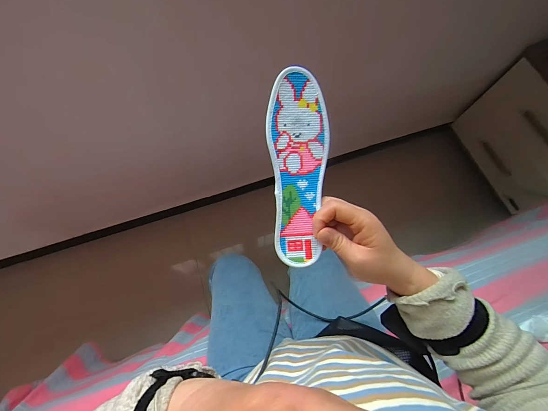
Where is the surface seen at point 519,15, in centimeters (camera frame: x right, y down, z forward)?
(81.7, -63.3, 93.0)

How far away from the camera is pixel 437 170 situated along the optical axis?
57.65 inches

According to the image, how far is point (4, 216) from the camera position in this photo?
0.874 metres

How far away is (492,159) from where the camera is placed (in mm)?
1148

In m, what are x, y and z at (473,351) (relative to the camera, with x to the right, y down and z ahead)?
(0.217, 0.160, 0.303)

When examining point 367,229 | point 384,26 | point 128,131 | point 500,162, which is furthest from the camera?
point 384,26

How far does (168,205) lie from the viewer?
3.762 feet

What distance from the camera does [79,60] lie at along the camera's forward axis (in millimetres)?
779

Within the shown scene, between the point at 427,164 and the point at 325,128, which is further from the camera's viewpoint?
the point at 427,164

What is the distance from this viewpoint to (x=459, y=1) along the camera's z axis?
111.1cm

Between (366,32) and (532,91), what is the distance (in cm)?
84.1

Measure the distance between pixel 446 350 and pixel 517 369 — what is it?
0.199 feet

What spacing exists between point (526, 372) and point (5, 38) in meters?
1.169

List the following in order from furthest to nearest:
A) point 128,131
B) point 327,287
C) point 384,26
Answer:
point 384,26 > point 128,131 > point 327,287

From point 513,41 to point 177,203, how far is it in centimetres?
138.2

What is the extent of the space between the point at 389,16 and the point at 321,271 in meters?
1.379

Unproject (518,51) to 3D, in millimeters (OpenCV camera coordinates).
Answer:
(847, -537, 969)

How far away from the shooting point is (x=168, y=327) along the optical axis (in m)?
1.235

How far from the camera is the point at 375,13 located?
1364 millimetres

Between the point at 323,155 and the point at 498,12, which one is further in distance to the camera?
the point at 498,12

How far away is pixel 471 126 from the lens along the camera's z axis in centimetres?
119.7

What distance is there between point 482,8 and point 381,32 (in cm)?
47.3

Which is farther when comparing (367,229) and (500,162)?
(500,162)
